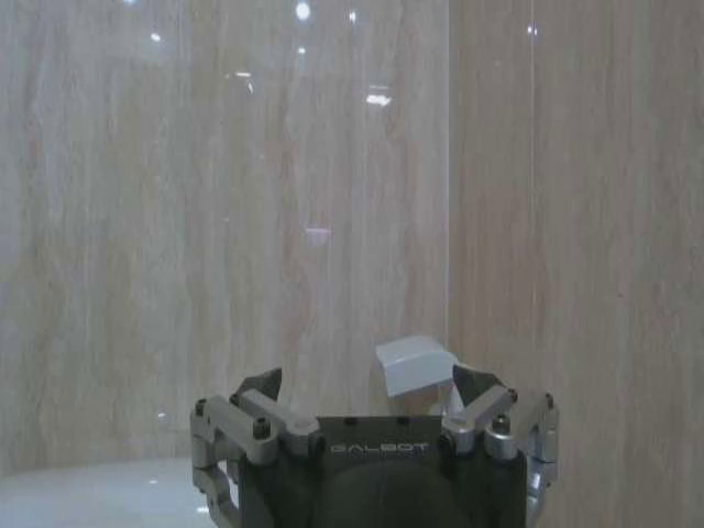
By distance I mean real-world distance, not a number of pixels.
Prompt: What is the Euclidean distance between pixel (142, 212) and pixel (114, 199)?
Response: 1.8in.

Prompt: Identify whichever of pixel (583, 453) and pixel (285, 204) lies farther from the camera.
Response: Pixel (285, 204).

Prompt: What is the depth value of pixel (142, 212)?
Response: 22.3in.

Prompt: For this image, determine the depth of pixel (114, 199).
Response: 22.2in.

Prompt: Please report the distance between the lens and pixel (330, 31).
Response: 24.4in.

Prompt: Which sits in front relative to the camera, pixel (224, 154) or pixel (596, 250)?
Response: Pixel (596, 250).

